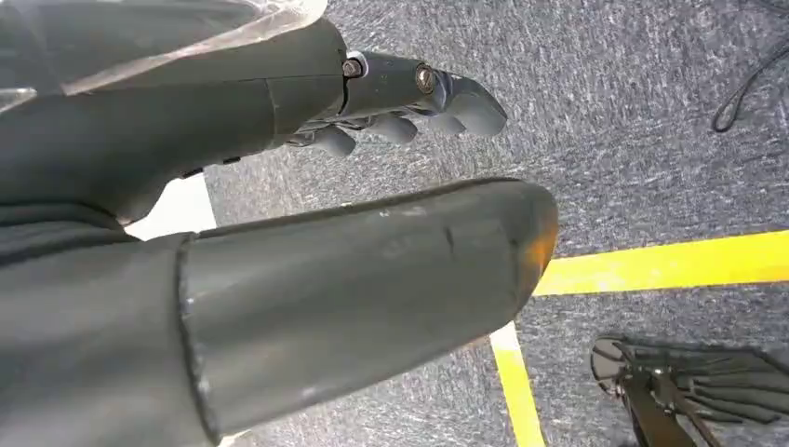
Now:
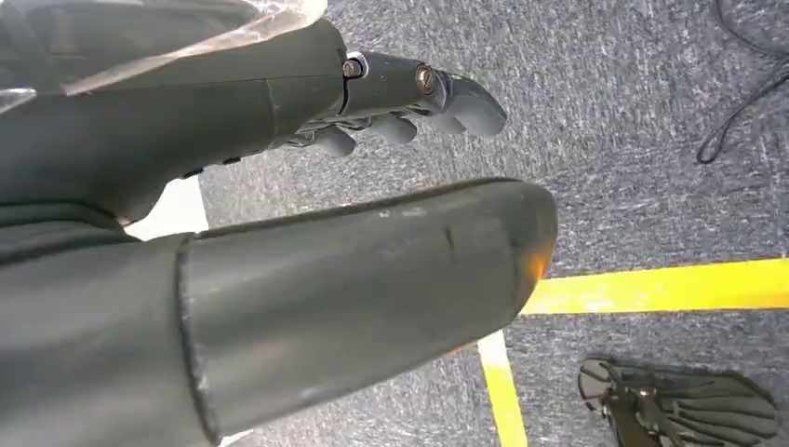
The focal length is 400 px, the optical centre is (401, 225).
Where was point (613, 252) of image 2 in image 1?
[625, 229]
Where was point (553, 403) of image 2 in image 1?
[565, 385]
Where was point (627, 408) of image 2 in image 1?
[642, 387]
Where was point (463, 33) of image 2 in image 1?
[465, 9]
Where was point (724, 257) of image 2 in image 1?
[741, 229]
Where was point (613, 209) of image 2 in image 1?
[624, 185]
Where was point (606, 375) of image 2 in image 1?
[619, 355]
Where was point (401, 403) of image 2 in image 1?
[411, 389]
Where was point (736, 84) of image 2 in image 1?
[753, 47]
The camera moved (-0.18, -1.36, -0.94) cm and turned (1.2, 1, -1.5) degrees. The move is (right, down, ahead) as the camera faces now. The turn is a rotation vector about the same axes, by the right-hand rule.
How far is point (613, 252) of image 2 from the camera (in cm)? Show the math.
Match in image 1: (625, 229)
Lens distortion: small
With the camera's turn undone = (625, 229) rotated by (-1.2, -1, 1.5) degrees = (616, 243)
Shift in y = 243 - 252 = -9 px, too small to triangulate
Depth ≈ 53.9 cm
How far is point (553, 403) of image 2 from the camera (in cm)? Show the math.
Match in image 1: (565, 385)
Lens distortion: small
With the camera's turn undone = (565, 385) rotated by (-1.2, -1, 1.5) degrees = (554, 398)
Shift in y = 398 - 403 = -5 px, too small to triangulate
Depth ≈ 63.4 cm
